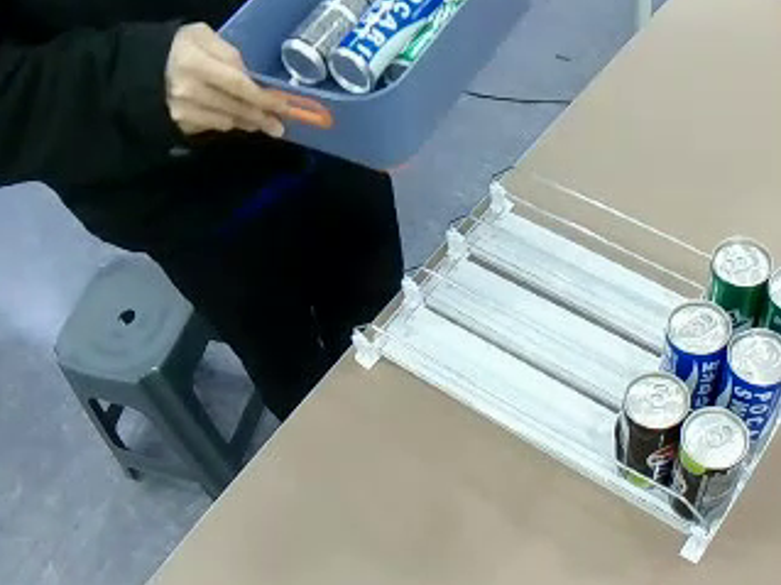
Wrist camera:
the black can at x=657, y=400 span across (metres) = 0.049
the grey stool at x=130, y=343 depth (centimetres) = 147.9
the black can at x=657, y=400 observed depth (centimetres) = 66.3
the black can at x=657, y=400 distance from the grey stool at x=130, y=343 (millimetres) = 1130
